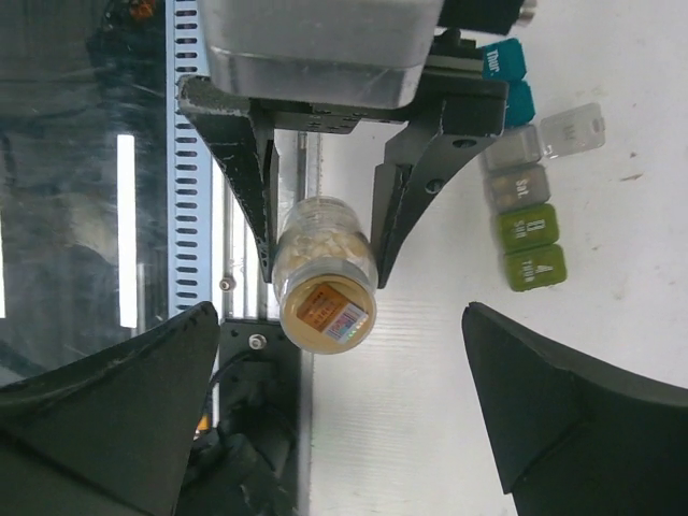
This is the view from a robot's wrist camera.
Distance of the bottle from the gripper fingertips, in inches? Roughly is fine. Return JSON.
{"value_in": 1}
the depth at the gold lid, in inches? Roughly is fine. Return JSON.
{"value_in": 7}
